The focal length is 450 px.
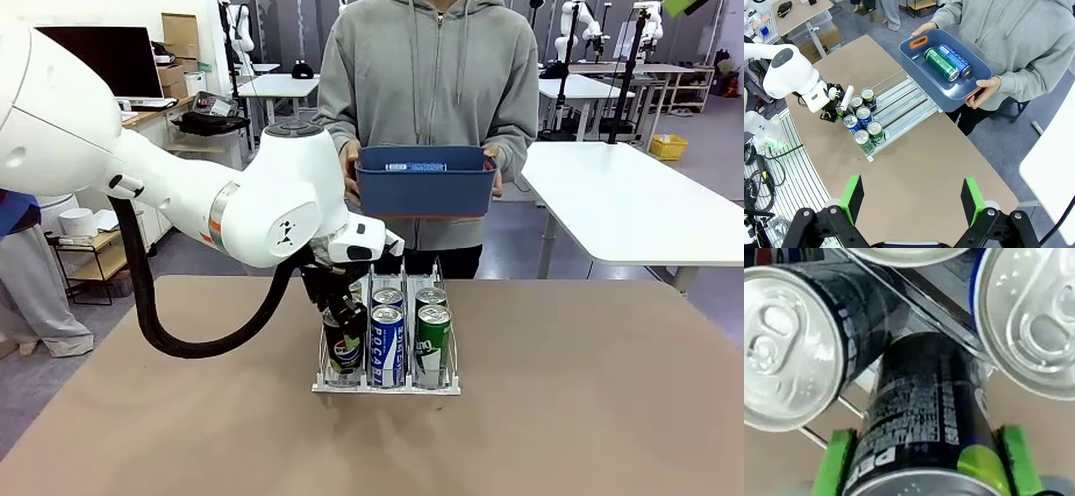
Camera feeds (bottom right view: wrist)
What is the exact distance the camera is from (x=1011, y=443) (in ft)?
0.46

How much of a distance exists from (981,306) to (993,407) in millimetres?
165

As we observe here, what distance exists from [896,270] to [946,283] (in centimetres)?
2.8

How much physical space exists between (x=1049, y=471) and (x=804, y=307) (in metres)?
0.20

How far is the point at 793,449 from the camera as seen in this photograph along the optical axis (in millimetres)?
289

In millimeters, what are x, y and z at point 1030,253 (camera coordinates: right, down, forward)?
(30, -29, 103)

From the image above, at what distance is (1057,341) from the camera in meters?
0.11

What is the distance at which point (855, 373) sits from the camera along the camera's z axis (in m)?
0.14

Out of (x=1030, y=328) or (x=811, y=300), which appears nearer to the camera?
(x=1030, y=328)

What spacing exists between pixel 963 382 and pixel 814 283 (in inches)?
2.53

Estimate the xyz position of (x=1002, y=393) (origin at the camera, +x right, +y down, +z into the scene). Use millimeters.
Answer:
(55, 14, 263)

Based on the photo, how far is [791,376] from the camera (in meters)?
0.14

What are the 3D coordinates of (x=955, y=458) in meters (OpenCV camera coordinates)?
(0.011, 0.022, 0.112)

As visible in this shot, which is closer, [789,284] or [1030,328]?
[1030,328]

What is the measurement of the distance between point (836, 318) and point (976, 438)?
0.05 metres

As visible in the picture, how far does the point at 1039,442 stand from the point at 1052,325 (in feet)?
0.58

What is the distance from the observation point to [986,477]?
110mm

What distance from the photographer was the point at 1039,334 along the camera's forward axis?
0.11m

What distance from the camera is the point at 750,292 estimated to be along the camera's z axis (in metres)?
0.13

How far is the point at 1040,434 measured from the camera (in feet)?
0.88
